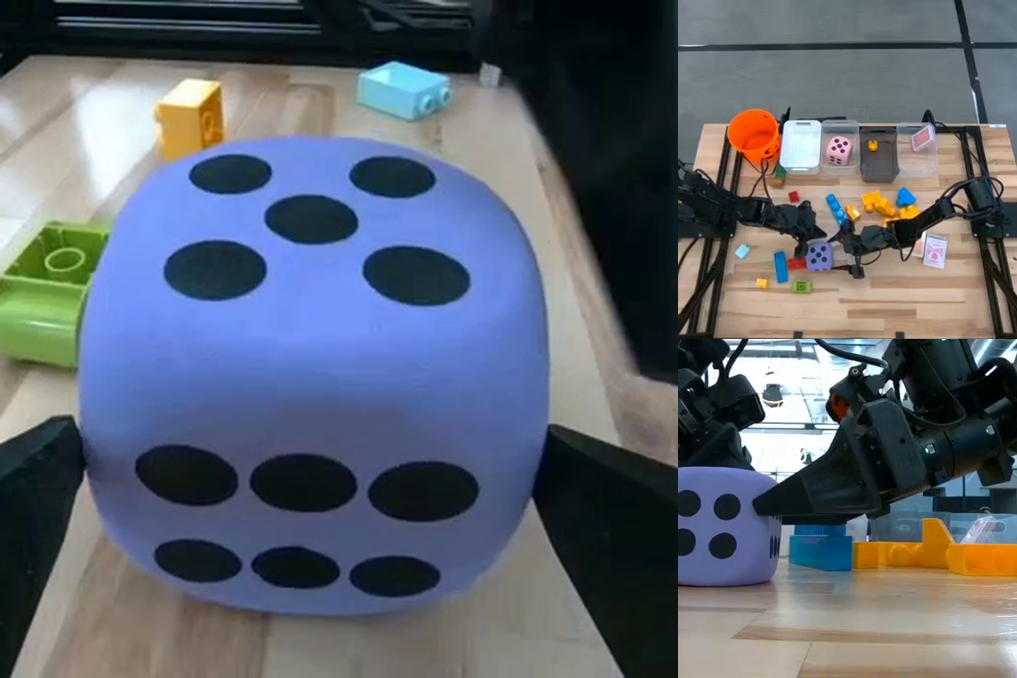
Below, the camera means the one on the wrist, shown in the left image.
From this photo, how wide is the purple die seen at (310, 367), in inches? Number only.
3.0
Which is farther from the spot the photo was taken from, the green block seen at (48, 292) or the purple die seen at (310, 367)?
green block
